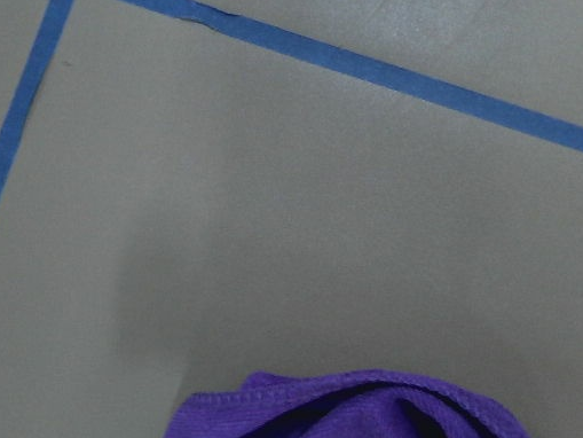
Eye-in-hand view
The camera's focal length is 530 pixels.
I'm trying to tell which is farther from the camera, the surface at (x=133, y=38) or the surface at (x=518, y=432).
The surface at (x=133, y=38).
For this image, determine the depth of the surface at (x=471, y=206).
Roughly 22.2 centimetres.
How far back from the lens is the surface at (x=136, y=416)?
Roughly 21.2 centimetres.
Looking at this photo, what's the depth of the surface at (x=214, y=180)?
Roughly 22.1 centimetres.
